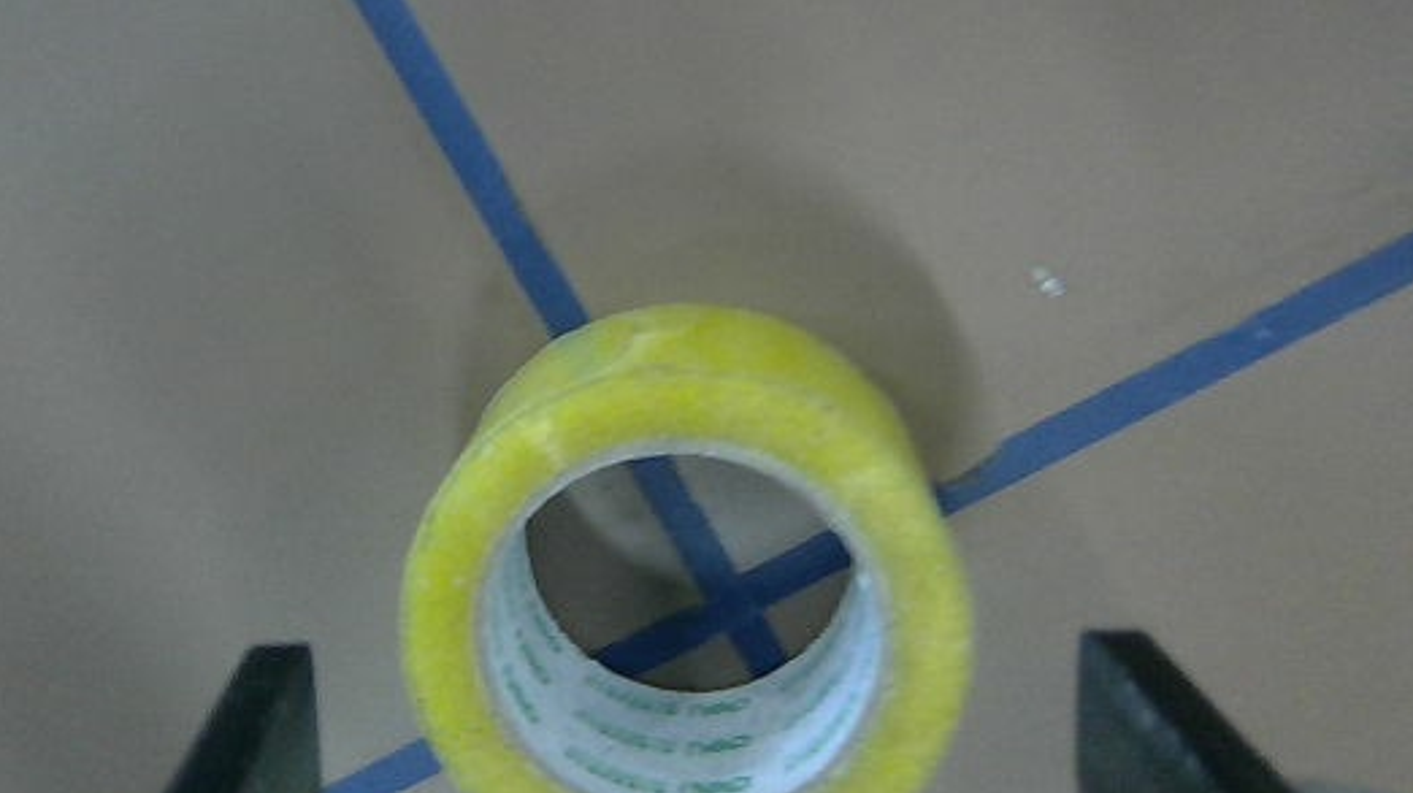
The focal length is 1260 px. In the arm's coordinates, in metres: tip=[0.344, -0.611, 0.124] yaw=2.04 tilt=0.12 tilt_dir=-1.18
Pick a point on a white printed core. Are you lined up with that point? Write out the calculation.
White printed core: pixel (659, 753)
Where the gripper would land: (710, 467)
Gap right in the picture ~ -0.012 m
Gap up in the picture ~ -0.073 m
Picture right, in the arm's axes = (cos(yaw), sin(yaw)) = (cos(2.04), sin(2.04)) = (-0.452, 0.892)
Picture up, in the arm's axes = (-sin(yaw), cos(yaw)) = (-0.892, -0.452)
Move = gap right * picture right + gap up * picture up = -0.012 * (-0.452, 0.892) + (-0.073) * (-0.892, -0.452) = (0.071, 0.022) m
New position = tip + move = (0.344, -0.611) + (0.071, 0.022) = (0.415, -0.589) m
Distance to move = sqrt(0.071**2 + 0.022**2) = 0.074 m
Lined up (within 0.02 m)? 0.074 >= 0.02, so no
